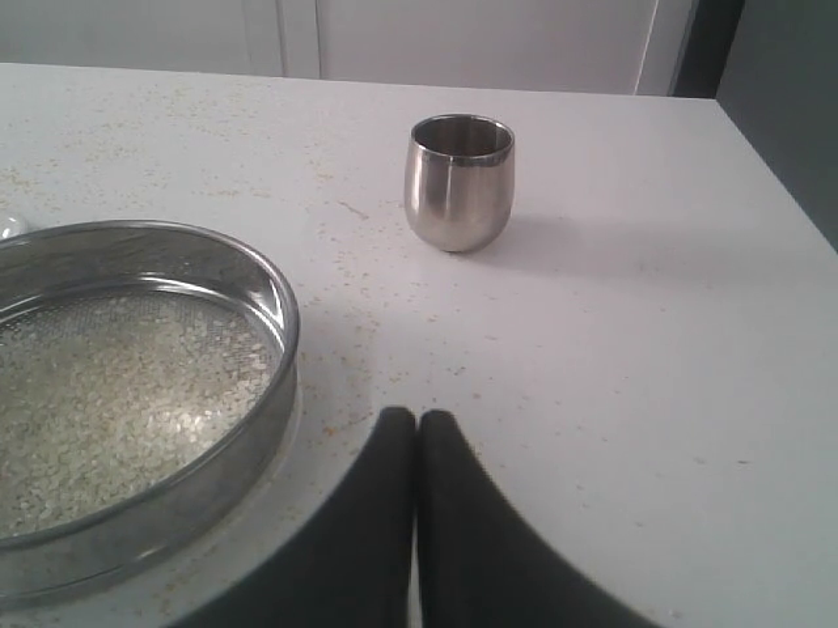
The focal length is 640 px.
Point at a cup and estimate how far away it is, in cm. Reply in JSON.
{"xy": [473, 186], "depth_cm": 40.7}
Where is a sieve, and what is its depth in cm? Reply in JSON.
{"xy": [149, 334], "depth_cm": 36.4}
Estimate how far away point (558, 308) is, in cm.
40.4
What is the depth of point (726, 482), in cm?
30.3
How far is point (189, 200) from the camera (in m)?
0.490
